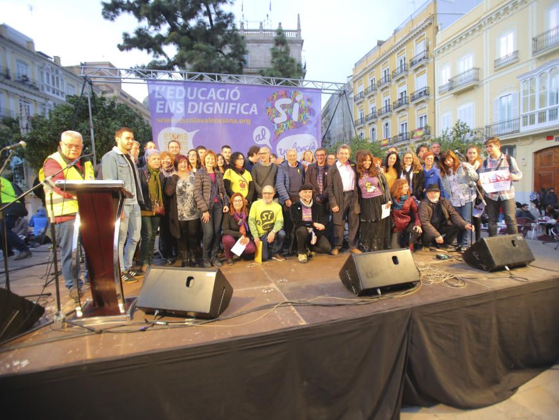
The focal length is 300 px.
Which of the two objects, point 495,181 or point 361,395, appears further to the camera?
point 495,181

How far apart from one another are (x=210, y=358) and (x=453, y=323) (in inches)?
75.0

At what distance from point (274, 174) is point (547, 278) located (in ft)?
11.0

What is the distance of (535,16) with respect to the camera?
1380 cm

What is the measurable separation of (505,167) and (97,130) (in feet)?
41.8

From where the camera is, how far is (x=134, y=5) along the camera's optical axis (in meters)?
13.4

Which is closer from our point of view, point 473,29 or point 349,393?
point 349,393

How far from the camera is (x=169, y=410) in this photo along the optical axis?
1775 mm

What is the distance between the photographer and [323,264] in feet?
12.4

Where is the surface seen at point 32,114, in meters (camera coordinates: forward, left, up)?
(24.00, 19.04, 7.38)

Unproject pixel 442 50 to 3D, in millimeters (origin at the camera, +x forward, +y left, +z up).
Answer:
(19065, -10562, 10299)

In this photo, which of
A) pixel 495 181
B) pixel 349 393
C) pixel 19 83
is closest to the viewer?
pixel 349 393

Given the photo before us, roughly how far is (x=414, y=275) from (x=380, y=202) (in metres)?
1.78

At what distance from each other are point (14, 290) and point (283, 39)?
2109 centimetres

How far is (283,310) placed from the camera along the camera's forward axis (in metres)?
2.31

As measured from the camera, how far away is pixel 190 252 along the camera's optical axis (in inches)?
159

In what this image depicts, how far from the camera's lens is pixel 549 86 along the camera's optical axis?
44.4 ft

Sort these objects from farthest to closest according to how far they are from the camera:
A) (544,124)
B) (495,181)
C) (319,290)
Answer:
(544,124), (495,181), (319,290)

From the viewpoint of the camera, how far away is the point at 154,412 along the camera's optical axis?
175cm

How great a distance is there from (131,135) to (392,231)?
3638 millimetres

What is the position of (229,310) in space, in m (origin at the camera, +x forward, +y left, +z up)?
(2.37, 0.39, -0.79)

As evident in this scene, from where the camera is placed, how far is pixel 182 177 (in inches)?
152

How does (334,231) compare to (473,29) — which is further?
(473,29)
